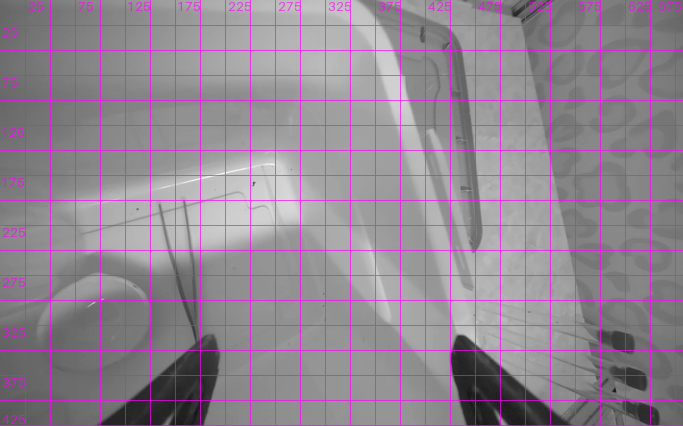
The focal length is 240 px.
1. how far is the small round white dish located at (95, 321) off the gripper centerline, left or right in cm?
19 centimeters left.
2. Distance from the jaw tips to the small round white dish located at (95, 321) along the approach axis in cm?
7 centimeters.
